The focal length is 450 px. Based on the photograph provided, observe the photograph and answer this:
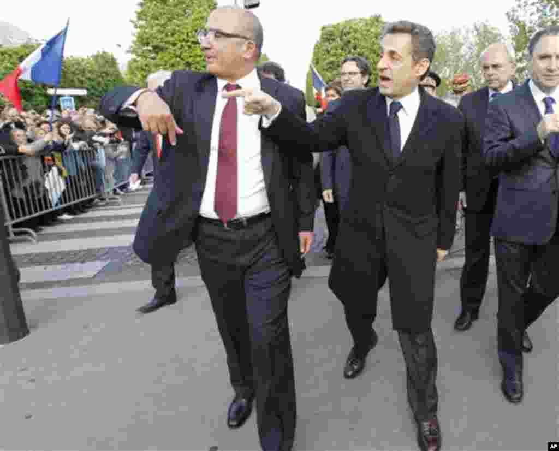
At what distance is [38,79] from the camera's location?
7.99 meters

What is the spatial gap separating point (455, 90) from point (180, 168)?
4078mm

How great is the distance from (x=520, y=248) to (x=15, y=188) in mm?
7357

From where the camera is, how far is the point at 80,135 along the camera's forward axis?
1012 cm

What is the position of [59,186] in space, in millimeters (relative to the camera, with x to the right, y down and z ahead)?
(-4109, -730, 8508)

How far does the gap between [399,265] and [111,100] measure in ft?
5.20

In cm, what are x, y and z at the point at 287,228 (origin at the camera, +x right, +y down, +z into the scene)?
(4, 1, 221)

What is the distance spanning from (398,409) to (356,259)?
89 cm

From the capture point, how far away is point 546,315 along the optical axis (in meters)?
3.62

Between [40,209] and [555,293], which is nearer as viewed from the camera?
[555,293]

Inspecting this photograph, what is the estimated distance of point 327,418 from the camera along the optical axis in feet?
8.36

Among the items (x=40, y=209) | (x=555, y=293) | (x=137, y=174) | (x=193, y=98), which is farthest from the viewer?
(x=40, y=209)

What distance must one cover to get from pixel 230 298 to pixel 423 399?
1123 mm

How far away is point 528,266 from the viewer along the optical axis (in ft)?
8.87

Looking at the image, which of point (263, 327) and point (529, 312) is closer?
point (263, 327)

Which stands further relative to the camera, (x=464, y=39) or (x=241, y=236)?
(x=464, y=39)

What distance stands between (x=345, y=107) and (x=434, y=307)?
2.17 metres

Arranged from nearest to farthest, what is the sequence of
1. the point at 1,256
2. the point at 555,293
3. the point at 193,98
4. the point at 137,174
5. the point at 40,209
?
the point at 193,98 → the point at 555,293 → the point at 1,256 → the point at 137,174 → the point at 40,209

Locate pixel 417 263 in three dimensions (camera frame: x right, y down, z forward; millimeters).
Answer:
(706, 193, 2320)

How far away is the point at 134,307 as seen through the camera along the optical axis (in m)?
4.29

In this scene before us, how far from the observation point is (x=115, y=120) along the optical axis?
202cm

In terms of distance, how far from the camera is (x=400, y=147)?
227cm

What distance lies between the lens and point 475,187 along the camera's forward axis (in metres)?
3.38
